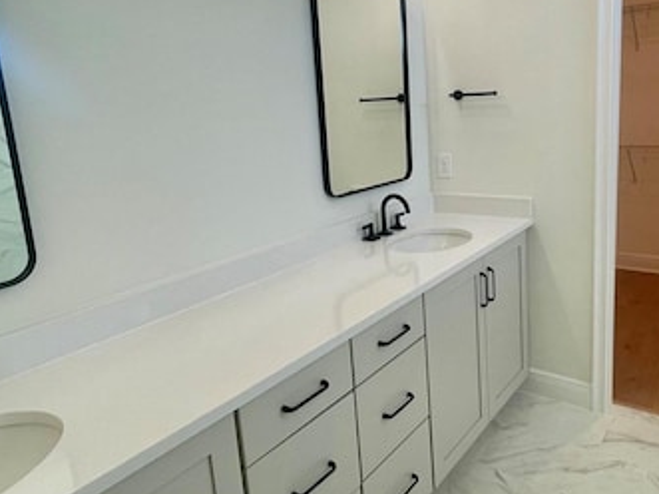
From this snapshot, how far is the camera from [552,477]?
201cm

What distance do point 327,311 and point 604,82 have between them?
4.65 ft

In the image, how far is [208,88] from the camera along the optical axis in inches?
63.8

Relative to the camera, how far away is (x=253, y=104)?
5.73ft

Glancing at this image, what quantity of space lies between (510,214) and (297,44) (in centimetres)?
120

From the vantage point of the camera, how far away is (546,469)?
6.74 ft

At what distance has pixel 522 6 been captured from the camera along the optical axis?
6.83 ft

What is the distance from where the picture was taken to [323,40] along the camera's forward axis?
1918 millimetres

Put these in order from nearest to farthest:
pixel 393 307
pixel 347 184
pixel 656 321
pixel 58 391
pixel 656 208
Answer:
pixel 58 391 → pixel 393 307 → pixel 347 184 → pixel 656 321 → pixel 656 208

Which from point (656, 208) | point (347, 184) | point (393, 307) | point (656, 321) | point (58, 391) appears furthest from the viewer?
point (656, 208)

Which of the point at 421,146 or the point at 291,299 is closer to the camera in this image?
the point at 291,299

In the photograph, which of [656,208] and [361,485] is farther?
[656,208]

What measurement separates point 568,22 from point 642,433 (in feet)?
5.61

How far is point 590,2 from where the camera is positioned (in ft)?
6.24

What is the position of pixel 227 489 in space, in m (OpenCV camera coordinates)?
(-0.19, 0.49, 1.19)

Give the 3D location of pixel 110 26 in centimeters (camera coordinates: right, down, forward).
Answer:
(-55, -57, 141)

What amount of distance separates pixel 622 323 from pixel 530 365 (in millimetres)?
1066

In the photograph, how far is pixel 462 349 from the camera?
6.30ft

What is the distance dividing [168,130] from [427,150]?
1.34 metres

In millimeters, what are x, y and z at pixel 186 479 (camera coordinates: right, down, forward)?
(-259, 433, 1115)

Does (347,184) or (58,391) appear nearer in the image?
(58,391)

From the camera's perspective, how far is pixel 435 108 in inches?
97.2

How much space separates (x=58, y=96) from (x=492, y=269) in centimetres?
152
